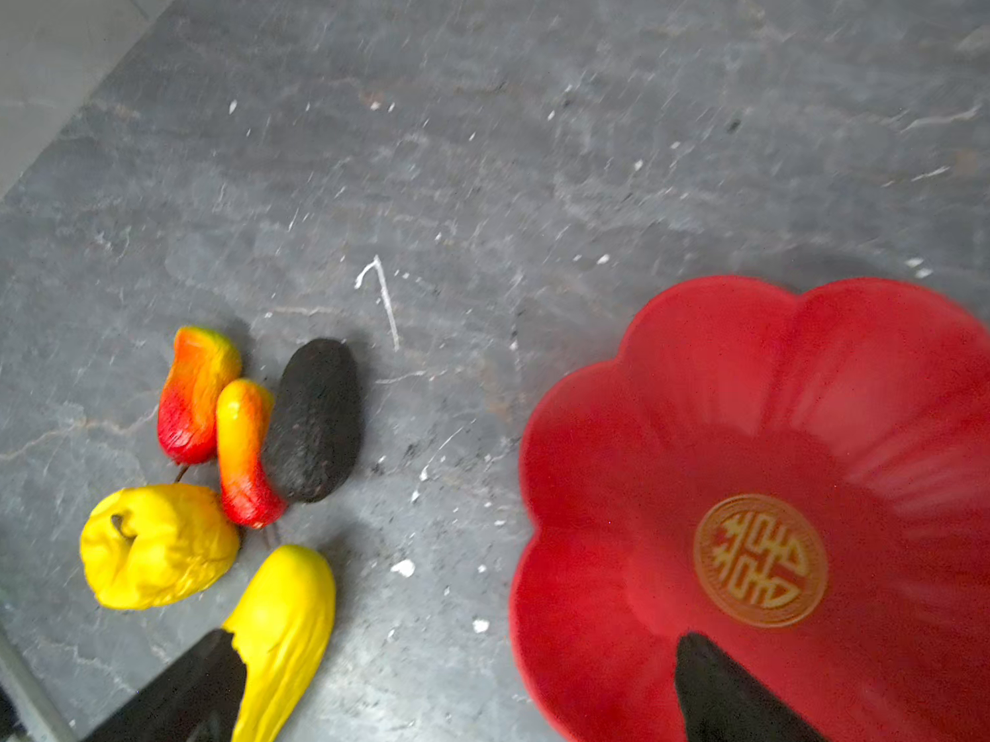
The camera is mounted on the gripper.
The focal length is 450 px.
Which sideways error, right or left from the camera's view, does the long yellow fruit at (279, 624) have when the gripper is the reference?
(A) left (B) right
A
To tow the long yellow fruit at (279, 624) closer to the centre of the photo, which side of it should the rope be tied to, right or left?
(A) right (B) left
A
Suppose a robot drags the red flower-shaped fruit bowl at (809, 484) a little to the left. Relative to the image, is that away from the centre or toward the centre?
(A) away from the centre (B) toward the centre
B
